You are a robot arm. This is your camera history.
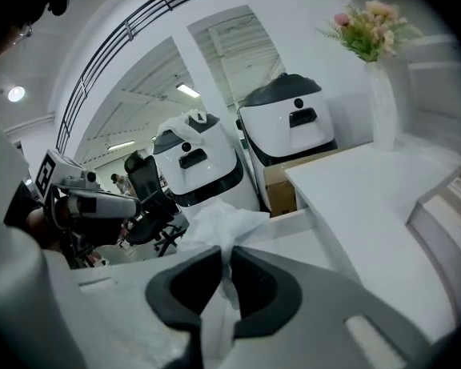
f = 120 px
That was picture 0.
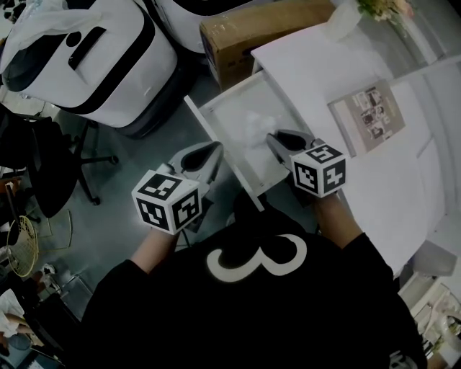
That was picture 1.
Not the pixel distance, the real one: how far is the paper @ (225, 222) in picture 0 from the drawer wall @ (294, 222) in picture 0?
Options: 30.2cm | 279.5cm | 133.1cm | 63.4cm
30.2cm
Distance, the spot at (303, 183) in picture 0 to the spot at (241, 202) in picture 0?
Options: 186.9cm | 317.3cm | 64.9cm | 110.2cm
64.9cm
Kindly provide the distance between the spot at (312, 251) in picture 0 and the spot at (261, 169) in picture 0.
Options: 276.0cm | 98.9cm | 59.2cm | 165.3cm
59.2cm
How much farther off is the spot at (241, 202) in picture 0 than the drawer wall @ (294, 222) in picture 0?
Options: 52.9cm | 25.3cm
52.9cm
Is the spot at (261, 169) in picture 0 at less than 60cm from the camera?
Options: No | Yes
No
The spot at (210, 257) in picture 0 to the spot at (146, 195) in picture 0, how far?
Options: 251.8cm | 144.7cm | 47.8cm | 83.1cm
144.7cm
